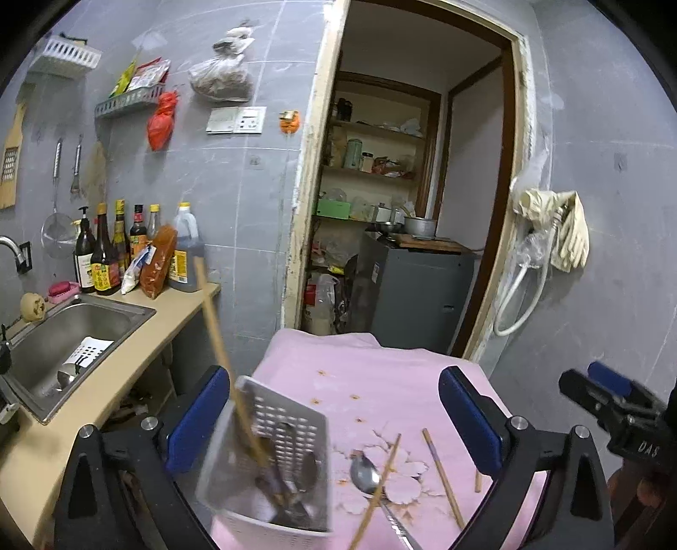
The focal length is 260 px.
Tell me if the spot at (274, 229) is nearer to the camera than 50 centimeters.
no

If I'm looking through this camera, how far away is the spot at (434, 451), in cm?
31.7 centimeters

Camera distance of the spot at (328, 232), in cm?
202.6 centimeters

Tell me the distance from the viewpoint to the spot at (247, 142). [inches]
24.1 inches

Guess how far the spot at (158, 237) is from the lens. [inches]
23.7 inches

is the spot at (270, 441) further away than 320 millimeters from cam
no

